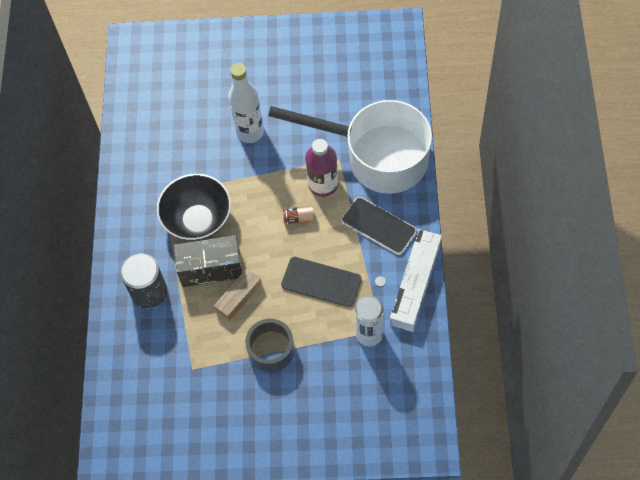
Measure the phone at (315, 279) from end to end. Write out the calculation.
True span ≈ 15.1 cm
Edge pixels: (285, 271), (357, 291)
Apparent span = sqrt((357 - 285)^2 + (291 - 271)^2) = 75 px
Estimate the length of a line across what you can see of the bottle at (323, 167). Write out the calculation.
True span ≈ 6.2 cm
Edge pixels: (306, 169), (336, 166)
Apparent span = sqrt((336 - 306)^2 + (169 - 166)^2) = 30 px
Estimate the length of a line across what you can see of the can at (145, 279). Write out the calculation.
True span ≈ 7.0 cm
Edge pixels: (127, 289), (160, 272)
Apparent span = sqrt((160 - 127)^2 + (289 - 272)^2) = 37 px
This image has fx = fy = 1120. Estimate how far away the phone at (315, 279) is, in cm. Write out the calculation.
Depth = focal length * true span / apparent span = 1120 * 15.1 / 75 = 225.5 cm
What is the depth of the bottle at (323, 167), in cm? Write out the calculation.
Depth = focal length * true span / apparent span = 1120 * 6.2 / 30 = 231.5 cm
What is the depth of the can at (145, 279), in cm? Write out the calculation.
Depth = focal length * true span / apparent span = 1120 * 7.0 / 37 = 211.9 cm
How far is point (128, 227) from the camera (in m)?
2.321
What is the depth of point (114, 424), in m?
2.136
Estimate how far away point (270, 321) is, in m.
2.162
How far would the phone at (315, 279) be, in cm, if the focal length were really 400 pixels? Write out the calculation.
Depth = focal length * true span / apparent span = 400 * 15.1 / 75 = 80.5 cm
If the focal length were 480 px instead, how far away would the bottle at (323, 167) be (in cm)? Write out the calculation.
Depth = focal length * true span / apparent span = 480 * 6.2 / 30 = 99.2 cm
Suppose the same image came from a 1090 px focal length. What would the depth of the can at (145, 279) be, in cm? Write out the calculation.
Depth = focal length * true span / apparent span = 1090 * 7.0 / 37 = 206.2 cm
